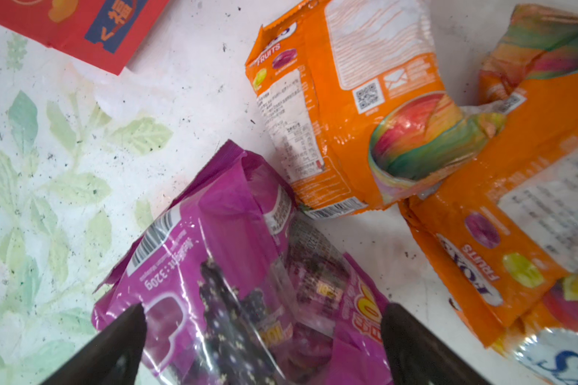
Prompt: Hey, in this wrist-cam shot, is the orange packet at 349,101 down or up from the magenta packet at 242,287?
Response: Up.

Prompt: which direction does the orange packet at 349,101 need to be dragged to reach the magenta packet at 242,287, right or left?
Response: Left.

